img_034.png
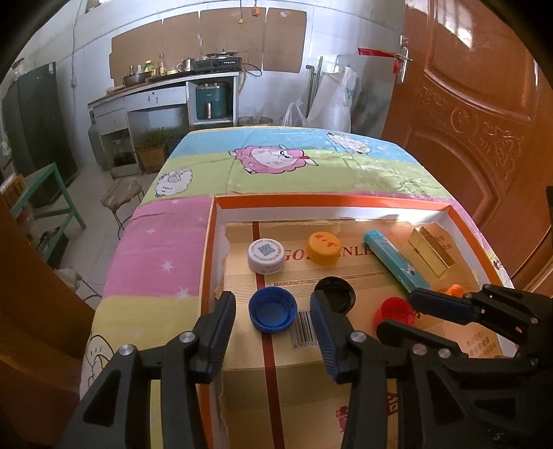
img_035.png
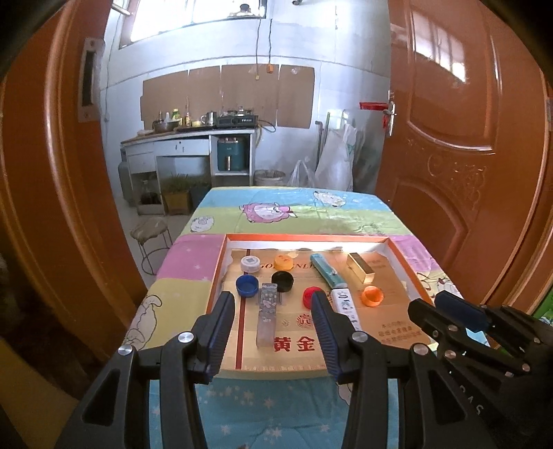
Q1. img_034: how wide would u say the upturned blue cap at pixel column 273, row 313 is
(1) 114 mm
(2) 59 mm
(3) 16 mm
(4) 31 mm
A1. 4

